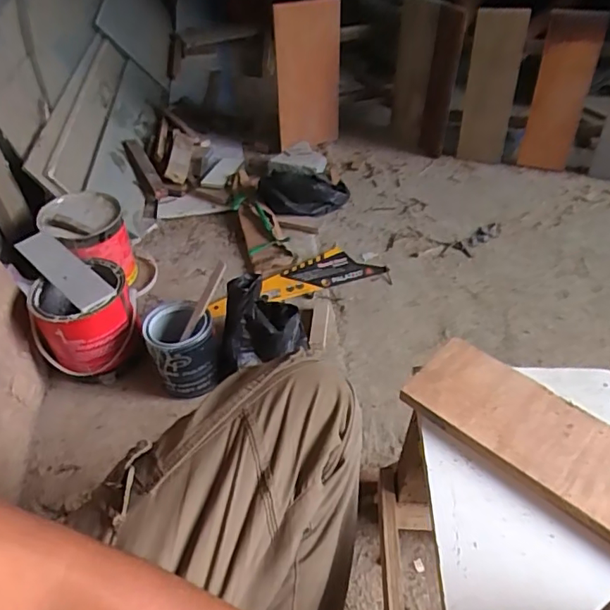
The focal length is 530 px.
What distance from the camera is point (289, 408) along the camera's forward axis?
18.15 inches

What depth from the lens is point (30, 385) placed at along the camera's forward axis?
863 mm

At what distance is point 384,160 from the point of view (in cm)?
143.0

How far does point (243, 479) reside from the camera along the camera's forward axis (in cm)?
42.2

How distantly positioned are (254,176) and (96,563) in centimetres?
116.5

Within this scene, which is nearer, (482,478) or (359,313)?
(482,478)

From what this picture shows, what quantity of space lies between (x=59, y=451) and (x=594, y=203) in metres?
1.21

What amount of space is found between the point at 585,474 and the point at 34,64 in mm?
1327

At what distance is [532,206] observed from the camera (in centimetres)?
123.4

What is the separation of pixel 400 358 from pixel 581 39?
0.82 metres

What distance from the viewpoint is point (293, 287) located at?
106.2 cm

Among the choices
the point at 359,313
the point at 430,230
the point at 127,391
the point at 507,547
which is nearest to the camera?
the point at 507,547

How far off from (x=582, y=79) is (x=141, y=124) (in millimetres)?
1118

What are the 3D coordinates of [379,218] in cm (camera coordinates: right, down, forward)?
(17.3, -20.2, 123.9)

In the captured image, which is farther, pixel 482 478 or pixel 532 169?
pixel 532 169

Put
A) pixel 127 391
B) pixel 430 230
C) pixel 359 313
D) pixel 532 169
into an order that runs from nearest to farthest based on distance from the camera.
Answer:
pixel 127 391 → pixel 359 313 → pixel 430 230 → pixel 532 169

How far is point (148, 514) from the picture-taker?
406 millimetres

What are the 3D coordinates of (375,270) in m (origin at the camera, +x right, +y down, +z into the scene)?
(0.145, -0.070, 1.091)

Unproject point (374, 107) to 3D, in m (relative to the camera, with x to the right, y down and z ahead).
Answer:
(0.213, -0.607, 1.638)

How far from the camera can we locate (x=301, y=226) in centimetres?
120.7

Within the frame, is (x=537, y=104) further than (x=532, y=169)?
No

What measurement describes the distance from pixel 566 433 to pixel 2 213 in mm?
1018

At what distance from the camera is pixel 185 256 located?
1169 millimetres
